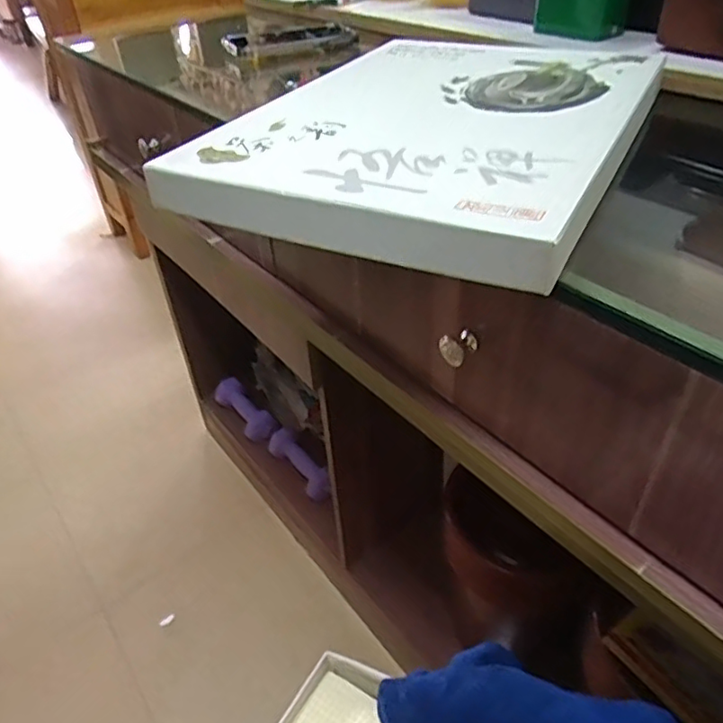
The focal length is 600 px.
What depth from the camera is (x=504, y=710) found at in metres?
0.340

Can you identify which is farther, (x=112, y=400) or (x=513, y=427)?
(x=112, y=400)

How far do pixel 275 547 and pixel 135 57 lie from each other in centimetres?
156.6

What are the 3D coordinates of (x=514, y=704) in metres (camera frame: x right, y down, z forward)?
(0.087, 0.195, 0.340)

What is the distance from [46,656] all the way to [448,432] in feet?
3.214

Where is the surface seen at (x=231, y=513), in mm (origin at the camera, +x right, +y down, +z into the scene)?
(-275, 322, 1261)

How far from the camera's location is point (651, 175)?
0.664 meters

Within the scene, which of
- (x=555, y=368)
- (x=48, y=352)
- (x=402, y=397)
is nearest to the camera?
(x=555, y=368)

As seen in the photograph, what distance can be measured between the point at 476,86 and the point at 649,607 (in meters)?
0.410

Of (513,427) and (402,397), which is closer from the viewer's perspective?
(513,427)

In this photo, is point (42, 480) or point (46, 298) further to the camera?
point (46, 298)

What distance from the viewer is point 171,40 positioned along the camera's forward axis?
1.886 metres

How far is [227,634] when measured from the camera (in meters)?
1.074

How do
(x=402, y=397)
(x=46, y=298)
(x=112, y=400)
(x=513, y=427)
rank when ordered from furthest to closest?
(x=46, y=298) → (x=112, y=400) → (x=402, y=397) → (x=513, y=427)

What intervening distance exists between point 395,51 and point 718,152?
0.323 m

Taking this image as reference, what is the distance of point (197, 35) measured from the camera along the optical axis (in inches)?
75.54

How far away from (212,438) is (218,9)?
138.9cm

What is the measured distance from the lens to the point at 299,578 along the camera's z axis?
3.756ft

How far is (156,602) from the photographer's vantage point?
3.676ft

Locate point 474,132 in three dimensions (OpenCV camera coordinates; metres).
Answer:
(0.079, -0.159, 0.415)

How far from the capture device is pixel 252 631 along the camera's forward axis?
107.6cm

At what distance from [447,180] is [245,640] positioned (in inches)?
38.01

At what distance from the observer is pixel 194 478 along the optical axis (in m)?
1.329
